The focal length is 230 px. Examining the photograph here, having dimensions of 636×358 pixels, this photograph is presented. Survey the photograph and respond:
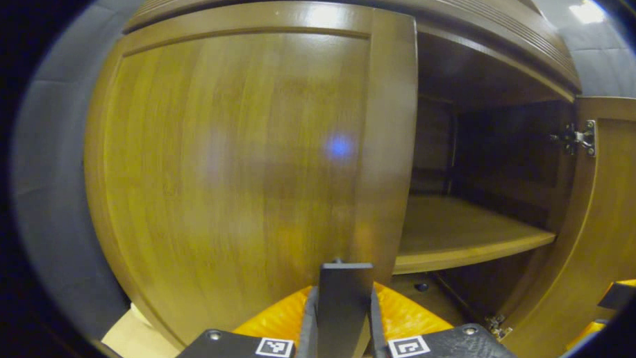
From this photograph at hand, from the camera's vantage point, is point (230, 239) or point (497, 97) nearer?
point (230, 239)

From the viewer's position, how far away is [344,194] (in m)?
0.141

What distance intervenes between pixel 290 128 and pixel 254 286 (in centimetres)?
13.9

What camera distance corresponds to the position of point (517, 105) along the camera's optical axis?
0.256 metres

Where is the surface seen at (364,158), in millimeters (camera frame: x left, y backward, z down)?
(-29, -137, -15)

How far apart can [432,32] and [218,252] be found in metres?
0.265

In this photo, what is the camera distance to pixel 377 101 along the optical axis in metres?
0.129

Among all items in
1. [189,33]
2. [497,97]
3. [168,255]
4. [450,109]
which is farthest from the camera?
[450,109]

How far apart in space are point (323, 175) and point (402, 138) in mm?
58

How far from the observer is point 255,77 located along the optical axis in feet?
0.413

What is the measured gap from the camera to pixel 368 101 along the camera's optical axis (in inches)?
5.09

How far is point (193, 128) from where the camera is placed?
0.431 ft

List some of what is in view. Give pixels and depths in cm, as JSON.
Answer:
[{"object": "dark handle", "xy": [344, 318], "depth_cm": 11.5}]

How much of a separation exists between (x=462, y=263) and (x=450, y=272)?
16.09 inches

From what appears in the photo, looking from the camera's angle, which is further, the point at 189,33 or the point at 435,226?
the point at 435,226

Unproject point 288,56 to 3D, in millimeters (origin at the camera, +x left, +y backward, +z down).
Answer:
(21, -123, -89)

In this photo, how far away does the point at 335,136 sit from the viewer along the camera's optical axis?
0.441 ft

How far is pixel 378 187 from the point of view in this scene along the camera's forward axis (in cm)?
14.0
